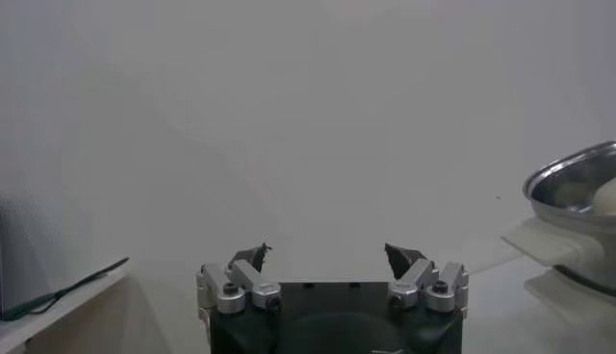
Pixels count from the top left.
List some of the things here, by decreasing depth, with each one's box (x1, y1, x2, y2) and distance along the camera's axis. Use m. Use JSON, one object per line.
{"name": "black cable", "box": [0, 258, 129, 321], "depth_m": 0.539}
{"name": "white electric cooking pot", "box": [503, 141, 616, 321], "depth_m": 0.287}

